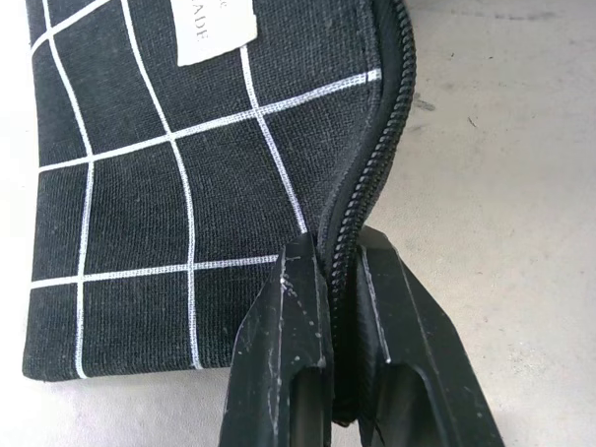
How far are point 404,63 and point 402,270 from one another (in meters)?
0.042

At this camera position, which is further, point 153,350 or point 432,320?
point 153,350

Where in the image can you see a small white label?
(214, 24)

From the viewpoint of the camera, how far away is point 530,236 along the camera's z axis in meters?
0.109

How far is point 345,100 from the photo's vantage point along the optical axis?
95 millimetres

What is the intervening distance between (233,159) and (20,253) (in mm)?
84

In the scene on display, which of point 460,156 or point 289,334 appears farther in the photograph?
point 460,156

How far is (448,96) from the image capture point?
123 millimetres

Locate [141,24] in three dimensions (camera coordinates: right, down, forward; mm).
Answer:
(-51, -65, 125)

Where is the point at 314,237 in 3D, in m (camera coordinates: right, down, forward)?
(0.004, 0.003, 0.087)

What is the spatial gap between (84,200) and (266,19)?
0.081 m

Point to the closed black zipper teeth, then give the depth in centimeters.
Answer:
(387,132), 7.4 centimeters

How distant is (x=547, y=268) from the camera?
105mm

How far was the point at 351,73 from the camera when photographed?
0.092 meters

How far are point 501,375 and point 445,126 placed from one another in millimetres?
73

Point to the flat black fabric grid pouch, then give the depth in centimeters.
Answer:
(175, 182), 11.8 centimeters

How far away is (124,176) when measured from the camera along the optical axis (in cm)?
12.4

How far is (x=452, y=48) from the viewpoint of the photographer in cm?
12.7

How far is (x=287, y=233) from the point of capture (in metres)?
0.105
